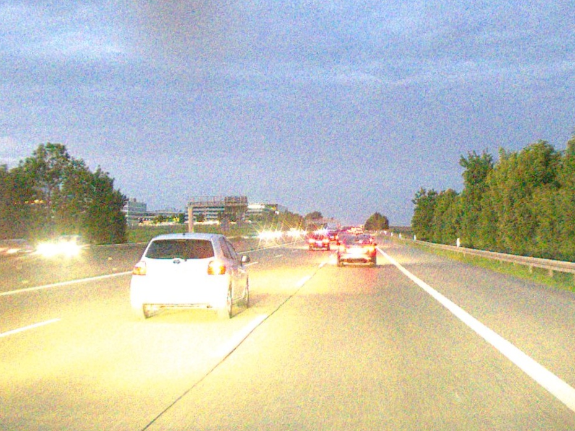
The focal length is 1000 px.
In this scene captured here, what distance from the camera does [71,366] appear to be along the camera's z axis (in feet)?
39.0

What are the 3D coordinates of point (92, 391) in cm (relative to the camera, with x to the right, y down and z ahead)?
(-189, 165, 998)

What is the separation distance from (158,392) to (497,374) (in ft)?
12.5

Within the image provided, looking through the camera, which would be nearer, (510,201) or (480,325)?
(480,325)

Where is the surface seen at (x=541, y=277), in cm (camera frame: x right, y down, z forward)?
(865, 201, 3346)

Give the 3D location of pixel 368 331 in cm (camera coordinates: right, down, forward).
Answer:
(131, 180, 1615)

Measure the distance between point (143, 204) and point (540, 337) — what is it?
6644 mm

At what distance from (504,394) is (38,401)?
441 centimetres

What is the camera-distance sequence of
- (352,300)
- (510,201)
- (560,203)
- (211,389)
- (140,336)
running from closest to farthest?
(211,389) → (140,336) → (352,300) → (560,203) → (510,201)

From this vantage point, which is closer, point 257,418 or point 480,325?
point 257,418

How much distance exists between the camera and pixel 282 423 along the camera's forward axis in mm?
8237

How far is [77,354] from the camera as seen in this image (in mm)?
13202

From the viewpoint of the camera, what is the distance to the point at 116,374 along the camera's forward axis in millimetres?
11277

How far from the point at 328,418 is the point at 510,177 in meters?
48.7

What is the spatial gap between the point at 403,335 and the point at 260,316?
3918 millimetres

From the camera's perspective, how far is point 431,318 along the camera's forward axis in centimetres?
1875

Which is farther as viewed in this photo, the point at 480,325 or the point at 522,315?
the point at 522,315

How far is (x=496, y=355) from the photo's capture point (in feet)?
42.1

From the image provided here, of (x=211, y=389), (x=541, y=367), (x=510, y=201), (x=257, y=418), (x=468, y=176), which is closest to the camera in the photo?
(x=257, y=418)

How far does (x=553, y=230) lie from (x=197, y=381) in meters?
38.6

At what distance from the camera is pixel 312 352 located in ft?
43.2

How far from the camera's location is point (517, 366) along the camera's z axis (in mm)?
11585

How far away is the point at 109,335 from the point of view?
1580 cm
